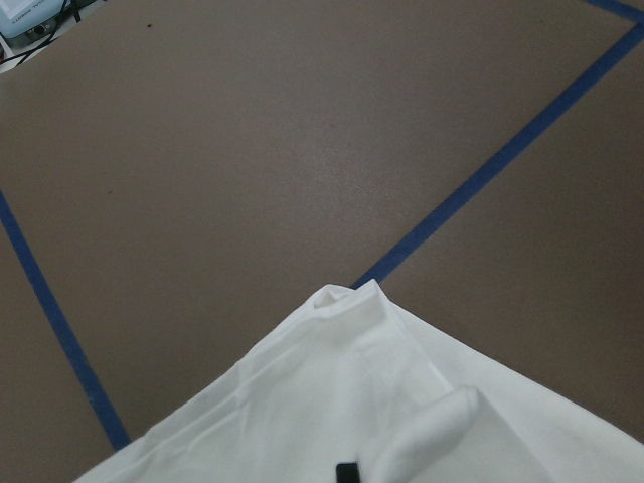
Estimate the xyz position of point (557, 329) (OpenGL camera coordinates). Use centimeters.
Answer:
(11.2, -4.3, -22.1)

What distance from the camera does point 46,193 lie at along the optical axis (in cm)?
35.5

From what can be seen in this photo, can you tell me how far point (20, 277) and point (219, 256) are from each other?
0.495 ft

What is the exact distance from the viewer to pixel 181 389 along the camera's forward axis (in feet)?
0.841

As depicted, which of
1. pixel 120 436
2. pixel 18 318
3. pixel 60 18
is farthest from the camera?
pixel 60 18

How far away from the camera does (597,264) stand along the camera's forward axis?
23.0cm

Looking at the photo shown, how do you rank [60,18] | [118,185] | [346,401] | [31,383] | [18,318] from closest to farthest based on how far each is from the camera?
1. [346,401]
2. [31,383]
3. [18,318]
4. [118,185]
5. [60,18]

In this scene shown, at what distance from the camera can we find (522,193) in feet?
0.843

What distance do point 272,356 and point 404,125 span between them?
16.5 cm

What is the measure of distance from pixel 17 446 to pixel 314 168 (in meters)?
0.239

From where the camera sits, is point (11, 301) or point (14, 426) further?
point (11, 301)

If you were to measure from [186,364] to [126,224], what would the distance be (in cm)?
11.6

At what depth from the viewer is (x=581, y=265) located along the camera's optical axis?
0.761ft

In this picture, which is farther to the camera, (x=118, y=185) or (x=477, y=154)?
(x=118, y=185)

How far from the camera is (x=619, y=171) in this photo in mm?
248

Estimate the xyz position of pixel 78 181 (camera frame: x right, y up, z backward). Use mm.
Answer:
(-185, 44, -351)

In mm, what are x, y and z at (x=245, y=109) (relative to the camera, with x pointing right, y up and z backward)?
(-57, 96, -342)

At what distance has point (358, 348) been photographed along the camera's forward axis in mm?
238

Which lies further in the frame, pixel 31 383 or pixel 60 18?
pixel 60 18

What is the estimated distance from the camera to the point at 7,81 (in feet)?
1.434

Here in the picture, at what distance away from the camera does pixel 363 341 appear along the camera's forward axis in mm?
239

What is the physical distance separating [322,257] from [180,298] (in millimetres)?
91

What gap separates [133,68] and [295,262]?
0.248 meters
